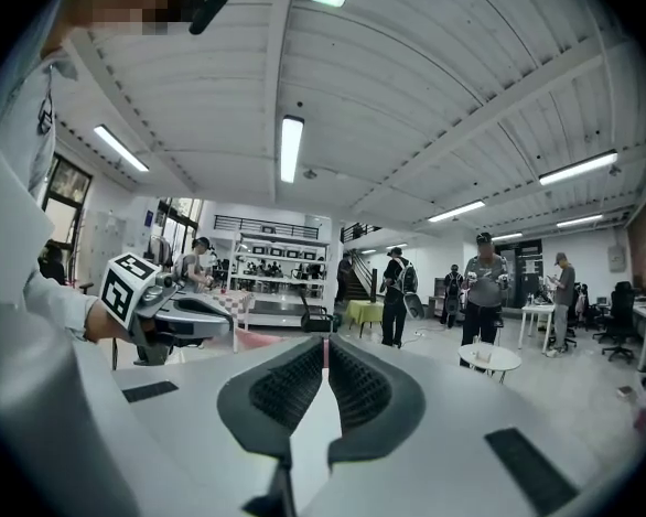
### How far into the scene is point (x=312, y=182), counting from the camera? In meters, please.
3.268 meters

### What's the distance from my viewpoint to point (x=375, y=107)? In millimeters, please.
1441 millimeters

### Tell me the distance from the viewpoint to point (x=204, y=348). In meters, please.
2.106 meters

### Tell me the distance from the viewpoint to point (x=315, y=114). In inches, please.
64.1 inches

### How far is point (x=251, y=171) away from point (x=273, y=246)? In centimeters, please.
159.4 centimeters

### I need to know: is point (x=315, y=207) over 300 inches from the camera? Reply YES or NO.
NO

